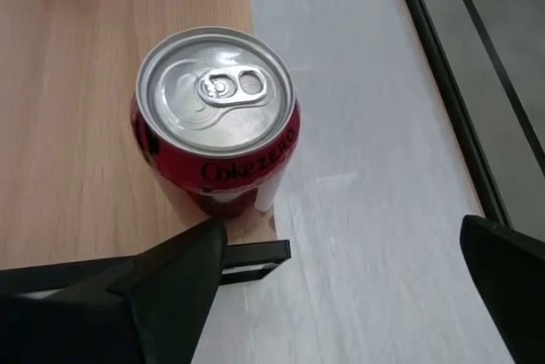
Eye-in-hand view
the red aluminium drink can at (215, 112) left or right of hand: Left.
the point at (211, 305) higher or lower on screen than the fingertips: Lower.
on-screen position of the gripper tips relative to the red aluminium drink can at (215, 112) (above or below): Below.
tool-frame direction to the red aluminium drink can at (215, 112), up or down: Up.
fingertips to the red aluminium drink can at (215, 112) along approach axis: 2 centimetres.
